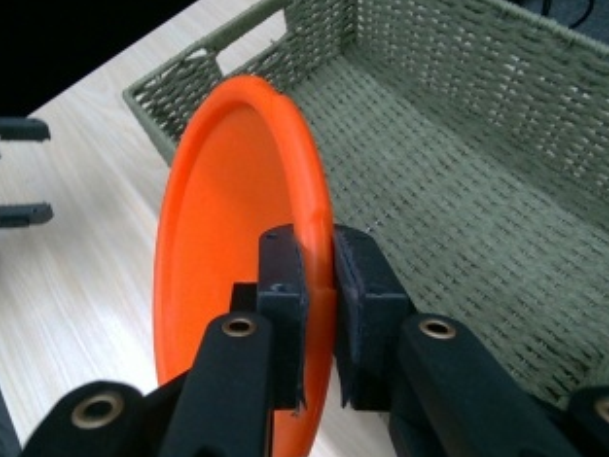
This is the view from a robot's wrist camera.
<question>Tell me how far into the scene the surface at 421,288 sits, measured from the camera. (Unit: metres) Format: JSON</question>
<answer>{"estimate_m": 0.35}</answer>
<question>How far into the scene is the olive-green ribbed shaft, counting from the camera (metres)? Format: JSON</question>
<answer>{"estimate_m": null}</answer>
